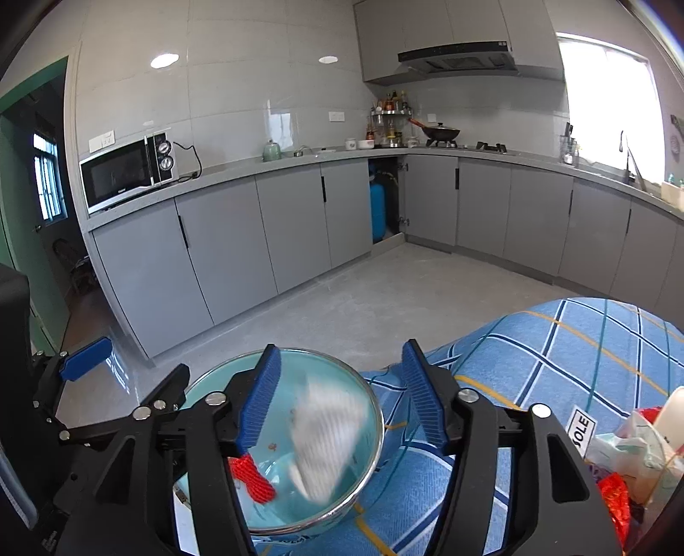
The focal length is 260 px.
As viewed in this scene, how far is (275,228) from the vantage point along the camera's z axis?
1.285 meters

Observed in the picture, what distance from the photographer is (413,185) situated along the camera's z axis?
1881mm

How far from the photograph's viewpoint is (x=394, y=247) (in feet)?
6.865

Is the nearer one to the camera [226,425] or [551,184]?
[226,425]

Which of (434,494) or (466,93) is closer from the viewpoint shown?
(434,494)

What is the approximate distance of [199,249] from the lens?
3.423 feet

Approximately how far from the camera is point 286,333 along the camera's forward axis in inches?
49.81

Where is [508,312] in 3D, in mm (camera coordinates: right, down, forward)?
(925, 171, 1216)

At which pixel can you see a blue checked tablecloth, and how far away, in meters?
(555, 350), 0.218 meters

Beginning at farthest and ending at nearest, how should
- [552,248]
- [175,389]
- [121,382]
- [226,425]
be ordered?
[552,248] > [121,382] > [175,389] > [226,425]

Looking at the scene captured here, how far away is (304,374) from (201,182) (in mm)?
973

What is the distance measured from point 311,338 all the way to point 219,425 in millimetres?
1181

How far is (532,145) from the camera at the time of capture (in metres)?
1.453

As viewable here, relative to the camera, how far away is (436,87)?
181.5 cm

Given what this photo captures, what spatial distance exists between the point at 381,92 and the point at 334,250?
1.843 metres

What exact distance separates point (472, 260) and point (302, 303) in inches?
49.43

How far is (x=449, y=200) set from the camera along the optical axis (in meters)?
1.716

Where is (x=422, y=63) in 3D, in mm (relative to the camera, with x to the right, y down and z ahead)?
(677, -1755, 1516)
